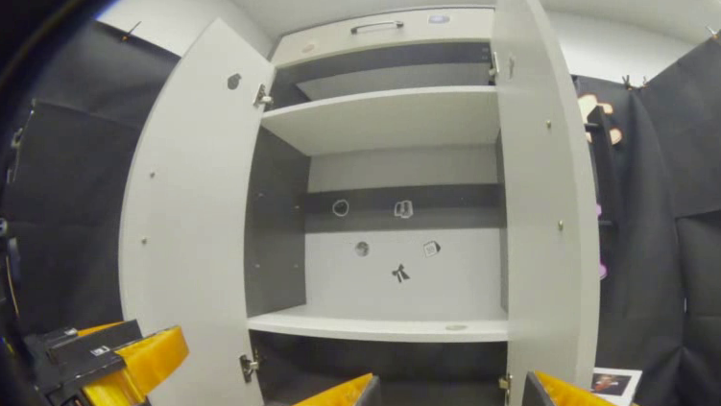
**Distance from point (642, 335) to point (483, 310)?
a. 1507 millimetres b. 352 millimetres c. 3117 millimetres d. 728 millimetres**
d. 728 millimetres

**Depth to point (419, 298), please.
a. 301 millimetres b. 450 millimetres c. 672 millimetres d. 202 millimetres**
c. 672 millimetres

**Could you estimate how far point (483, 310) is from the camera?
a. 1155 millimetres b. 2177 millimetres c. 4106 millimetres d. 612 millimetres**
d. 612 millimetres

